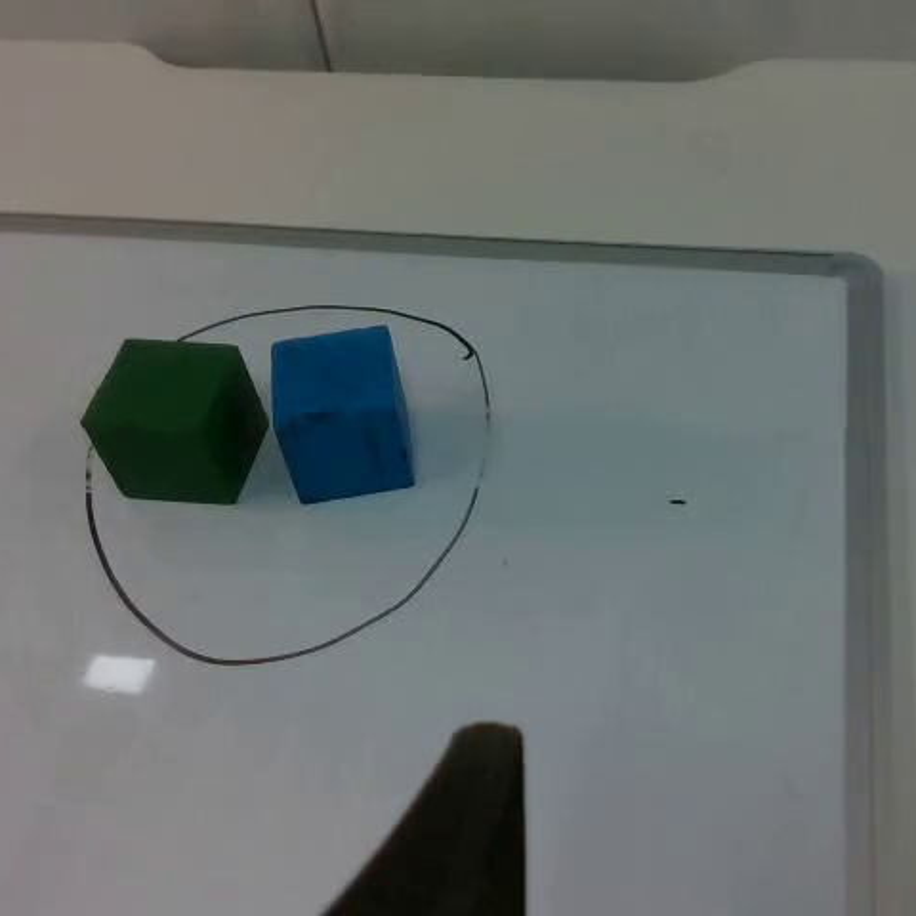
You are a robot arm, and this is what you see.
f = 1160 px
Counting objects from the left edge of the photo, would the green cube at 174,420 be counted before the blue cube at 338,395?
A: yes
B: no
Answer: A
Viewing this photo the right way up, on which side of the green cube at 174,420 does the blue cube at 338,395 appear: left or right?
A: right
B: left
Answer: A
